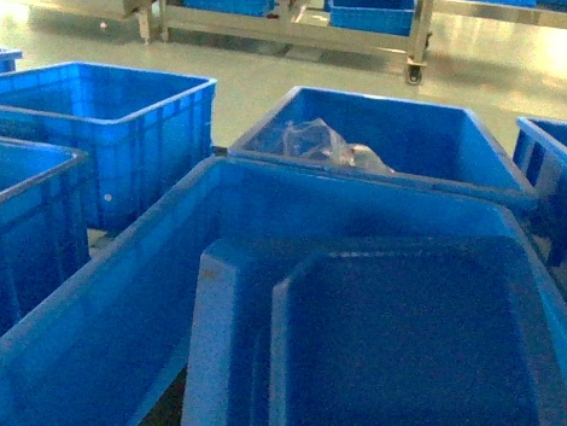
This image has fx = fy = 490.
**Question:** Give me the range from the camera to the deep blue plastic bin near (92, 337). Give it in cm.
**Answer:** The camera is 31.1 centimetres from the deep blue plastic bin near (92, 337).

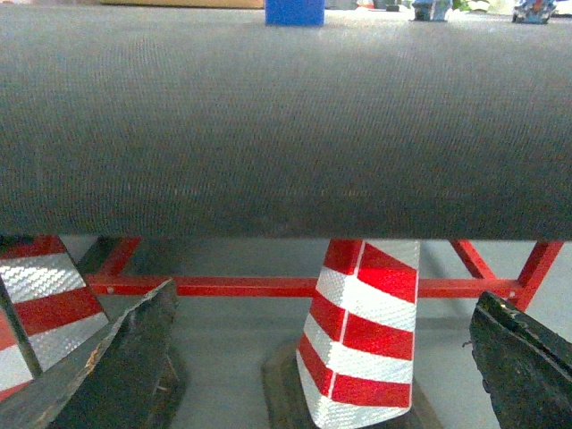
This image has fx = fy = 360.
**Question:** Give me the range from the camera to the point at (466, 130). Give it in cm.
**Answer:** The camera is 14.1 centimetres from the point at (466, 130).

